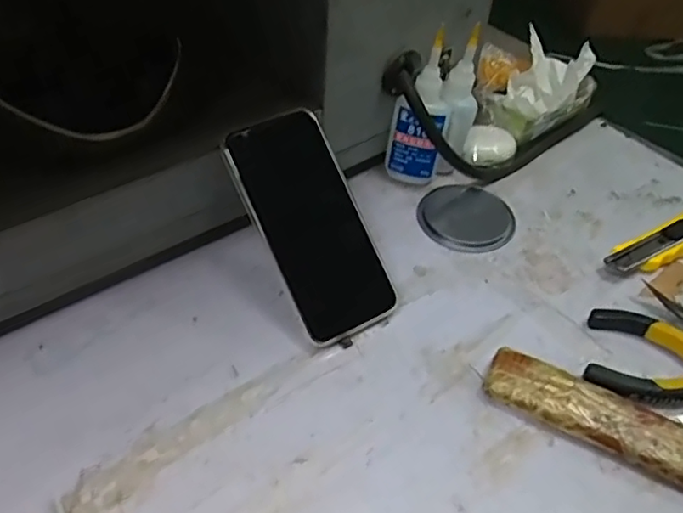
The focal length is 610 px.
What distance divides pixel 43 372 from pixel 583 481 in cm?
34.7

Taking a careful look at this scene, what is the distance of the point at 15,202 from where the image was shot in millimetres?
457

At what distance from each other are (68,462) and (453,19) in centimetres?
43.4

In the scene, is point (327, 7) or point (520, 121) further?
point (520, 121)

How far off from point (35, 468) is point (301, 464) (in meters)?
0.156

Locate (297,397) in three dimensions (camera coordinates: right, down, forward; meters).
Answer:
(-0.029, 0.092, 0.398)

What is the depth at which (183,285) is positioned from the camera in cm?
45.7

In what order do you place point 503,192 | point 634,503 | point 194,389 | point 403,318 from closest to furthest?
point 634,503 < point 194,389 < point 403,318 < point 503,192

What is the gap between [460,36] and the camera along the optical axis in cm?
52.6

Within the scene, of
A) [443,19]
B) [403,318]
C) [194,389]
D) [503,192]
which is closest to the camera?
[194,389]

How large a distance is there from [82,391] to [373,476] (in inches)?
7.61

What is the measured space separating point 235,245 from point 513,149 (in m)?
0.281

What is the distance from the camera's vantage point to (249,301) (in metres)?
0.451

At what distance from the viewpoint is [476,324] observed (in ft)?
1.473

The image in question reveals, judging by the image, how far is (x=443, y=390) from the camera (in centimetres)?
40.6

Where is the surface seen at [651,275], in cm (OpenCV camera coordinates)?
(25.2, 1.6, 49.6)

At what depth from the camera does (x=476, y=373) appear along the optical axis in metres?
0.414

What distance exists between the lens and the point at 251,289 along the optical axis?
45.8 centimetres

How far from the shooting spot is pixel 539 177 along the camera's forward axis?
0.583 m

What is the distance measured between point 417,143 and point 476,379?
8.56 inches

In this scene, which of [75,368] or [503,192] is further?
[503,192]

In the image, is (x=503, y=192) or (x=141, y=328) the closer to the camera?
(x=141, y=328)

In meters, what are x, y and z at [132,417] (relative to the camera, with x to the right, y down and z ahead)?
(-0.132, 0.102, 0.386)
